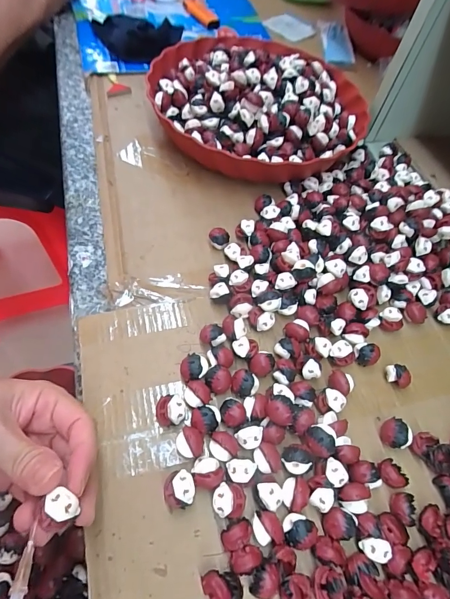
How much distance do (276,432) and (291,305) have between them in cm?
10.3

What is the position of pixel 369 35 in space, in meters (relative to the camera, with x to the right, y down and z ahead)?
(0.224, -0.409, 0.552)

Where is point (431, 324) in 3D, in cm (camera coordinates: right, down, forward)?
(18.5, 2.3, 31.9)

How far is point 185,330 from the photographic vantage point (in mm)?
285

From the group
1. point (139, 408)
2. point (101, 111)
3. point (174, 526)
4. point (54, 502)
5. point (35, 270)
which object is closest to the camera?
point (54, 502)

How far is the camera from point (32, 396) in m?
0.218

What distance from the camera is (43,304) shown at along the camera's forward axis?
3.052 feet

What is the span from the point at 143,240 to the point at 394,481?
27.4cm

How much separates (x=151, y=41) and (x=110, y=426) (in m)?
0.475

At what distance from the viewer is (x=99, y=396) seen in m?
0.253

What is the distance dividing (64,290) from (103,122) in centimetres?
60.7

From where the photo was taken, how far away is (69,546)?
0.277 metres

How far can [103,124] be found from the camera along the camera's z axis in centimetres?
41.9

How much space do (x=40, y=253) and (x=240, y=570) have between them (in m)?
1.169

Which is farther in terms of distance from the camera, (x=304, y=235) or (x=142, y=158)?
(x=142, y=158)

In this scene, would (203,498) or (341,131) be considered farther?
(341,131)

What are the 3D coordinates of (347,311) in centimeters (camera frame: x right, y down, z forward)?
(10.2, 1.0, 29.7)

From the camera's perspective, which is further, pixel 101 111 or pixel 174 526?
pixel 101 111

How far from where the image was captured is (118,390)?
0.843ft

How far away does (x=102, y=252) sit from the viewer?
0.326 meters

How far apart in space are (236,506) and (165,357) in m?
0.113

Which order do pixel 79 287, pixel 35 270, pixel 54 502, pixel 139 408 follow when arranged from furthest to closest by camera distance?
pixel 35 270 → pixel 79 287 → pixel 139 408 → pixel 54 502

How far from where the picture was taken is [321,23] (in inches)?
24.34
